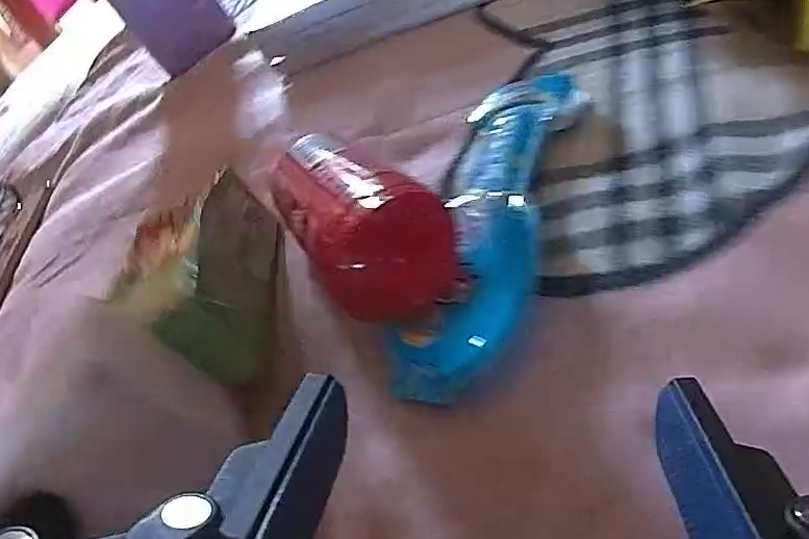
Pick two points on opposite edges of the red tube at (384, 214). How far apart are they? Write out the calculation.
Physical size ≈ 3.4 cm
Edges: (309, 260), (428, 188)
Size in the image = √((428 − 309)² + (260 − 188)²) = 139 px
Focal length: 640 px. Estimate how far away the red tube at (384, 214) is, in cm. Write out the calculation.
Depth = focal length × physical size ÷ size in the image = 640 × 3.4 ÷ 139 = 15.7 cm
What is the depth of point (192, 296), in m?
0.155
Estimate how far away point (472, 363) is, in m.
0.145
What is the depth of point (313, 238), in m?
0.153
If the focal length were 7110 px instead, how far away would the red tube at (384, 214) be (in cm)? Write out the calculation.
Depth = focal length × physical size ÷ size in the image = 7110 × 3.4 ÷ 139 = 173.9 cm
